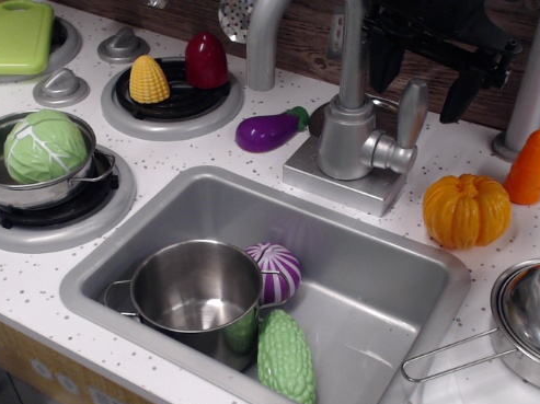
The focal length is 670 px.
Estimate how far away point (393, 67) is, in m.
0.480
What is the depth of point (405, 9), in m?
0.429
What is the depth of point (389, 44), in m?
0.444
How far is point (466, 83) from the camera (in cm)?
43.1
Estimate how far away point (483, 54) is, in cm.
42.3
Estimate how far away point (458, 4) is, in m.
0.398
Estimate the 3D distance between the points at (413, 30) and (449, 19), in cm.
4.1
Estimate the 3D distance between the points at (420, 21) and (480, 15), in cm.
4.1
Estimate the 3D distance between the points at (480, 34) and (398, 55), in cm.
7.0
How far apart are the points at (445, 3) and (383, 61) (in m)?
0.064
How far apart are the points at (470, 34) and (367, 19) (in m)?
0.072
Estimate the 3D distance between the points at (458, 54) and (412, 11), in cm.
4.1
